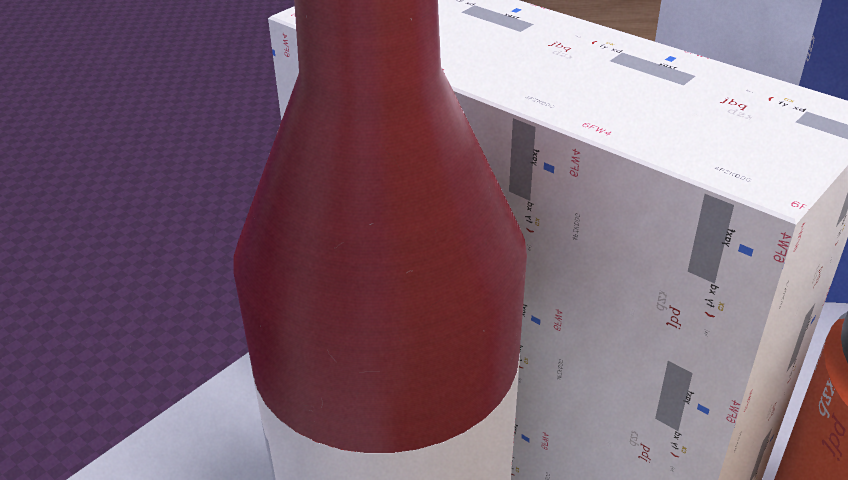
Estimate the real-world distance between the spot at column 817, row 298 and the spot at column 404, row 403. -> 133 mm
Is the spot at column 800, row 24 or the spot at column 404, row 403 the nearer one? -> the spot at column 404, row 403
Tell me how much more distant the spot at column 817, row 298 is than the spot at column 352, row 49. -> 83 mm
For this photo, is the spot at column 535, row 138 or the spot at column 205, row 128 closer to the camera? -> the spot at column 535, row 138
